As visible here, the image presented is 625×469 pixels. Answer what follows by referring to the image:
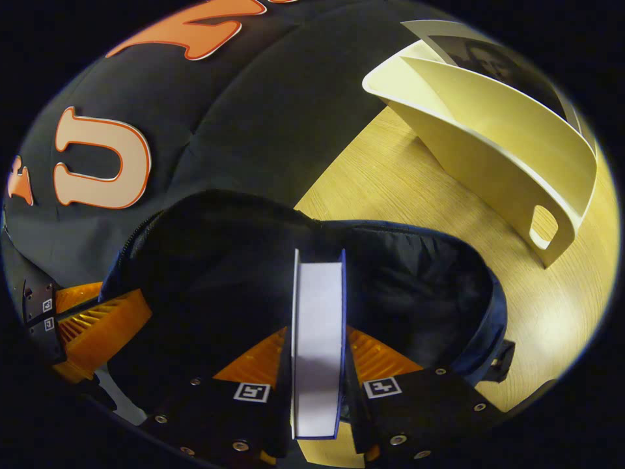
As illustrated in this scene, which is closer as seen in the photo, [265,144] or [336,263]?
[336,263]

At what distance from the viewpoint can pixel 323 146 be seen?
0.415m

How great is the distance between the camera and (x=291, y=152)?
0.402m

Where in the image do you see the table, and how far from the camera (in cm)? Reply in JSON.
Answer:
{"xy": [409, 189], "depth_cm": 30.1}

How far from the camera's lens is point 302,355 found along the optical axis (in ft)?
0.364

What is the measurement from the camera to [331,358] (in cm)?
11.0

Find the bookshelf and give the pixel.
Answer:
[493,150]

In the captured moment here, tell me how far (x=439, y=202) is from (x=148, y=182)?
1.714 feet

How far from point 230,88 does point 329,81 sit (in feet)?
0.595

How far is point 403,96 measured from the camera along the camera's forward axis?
16.1 centimetres

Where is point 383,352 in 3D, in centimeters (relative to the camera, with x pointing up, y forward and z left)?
(-7.6, 9.8, -4.1)

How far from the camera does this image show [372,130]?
0.387m

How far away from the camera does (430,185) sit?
273 mm

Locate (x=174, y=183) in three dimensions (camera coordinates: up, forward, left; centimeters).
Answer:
(12.1, 35.0, 27.9)

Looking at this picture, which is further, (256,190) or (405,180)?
(256,190)

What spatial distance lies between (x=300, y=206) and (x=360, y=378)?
0.471 meters

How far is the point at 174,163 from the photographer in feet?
1.038

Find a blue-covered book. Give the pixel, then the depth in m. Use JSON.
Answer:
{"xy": [318, 326], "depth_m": 0.122}

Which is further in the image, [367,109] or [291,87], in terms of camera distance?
[367,109]

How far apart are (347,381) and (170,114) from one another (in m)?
0.438
